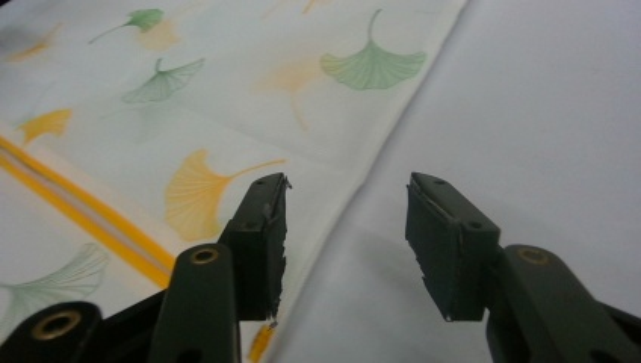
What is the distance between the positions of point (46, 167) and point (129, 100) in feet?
0.201

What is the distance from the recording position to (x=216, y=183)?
160 mm

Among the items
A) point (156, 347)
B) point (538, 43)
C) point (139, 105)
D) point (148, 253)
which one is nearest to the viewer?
point (156, 347)

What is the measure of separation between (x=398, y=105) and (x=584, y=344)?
13.3cm

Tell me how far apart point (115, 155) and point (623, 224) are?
0.238 m

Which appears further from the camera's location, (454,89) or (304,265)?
(454,89)

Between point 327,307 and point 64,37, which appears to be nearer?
point 327,307

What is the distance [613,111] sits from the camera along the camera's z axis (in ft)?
0.462

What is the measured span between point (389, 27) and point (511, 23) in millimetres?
67

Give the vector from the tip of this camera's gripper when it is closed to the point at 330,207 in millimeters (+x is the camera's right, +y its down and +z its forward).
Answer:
(-4, 5, 29)

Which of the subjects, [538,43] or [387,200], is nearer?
[387,200]

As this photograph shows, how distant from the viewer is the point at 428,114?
15.8cm

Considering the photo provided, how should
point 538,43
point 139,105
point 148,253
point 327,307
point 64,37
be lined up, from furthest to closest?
point 64,37 > point 139,105 > point 538,43 > point 148,253 > point 327,307

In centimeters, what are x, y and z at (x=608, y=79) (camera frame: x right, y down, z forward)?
(13.2, -4.7, 15.0)

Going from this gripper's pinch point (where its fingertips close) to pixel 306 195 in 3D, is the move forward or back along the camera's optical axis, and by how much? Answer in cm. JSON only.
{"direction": "forward", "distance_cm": 3.5}

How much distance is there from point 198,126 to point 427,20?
14.7 cm

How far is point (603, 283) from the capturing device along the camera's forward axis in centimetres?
10.9

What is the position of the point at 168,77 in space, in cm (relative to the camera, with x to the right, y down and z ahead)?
(-10.0, -6.8, 21.5)

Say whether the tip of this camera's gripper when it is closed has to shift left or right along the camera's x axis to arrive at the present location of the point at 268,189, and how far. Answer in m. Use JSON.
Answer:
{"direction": "left", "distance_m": 0.023}

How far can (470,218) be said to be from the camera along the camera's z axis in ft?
0.241

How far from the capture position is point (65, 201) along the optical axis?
175mm

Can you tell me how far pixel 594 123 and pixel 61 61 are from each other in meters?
0.344

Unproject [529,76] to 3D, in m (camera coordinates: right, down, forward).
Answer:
(0.102, -0.051, 0.158)

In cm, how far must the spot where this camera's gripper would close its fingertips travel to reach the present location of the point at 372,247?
2.9

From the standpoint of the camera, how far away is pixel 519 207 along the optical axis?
0.416ft

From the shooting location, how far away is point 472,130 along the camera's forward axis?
0.149 metres

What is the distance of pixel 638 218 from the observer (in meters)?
0.117
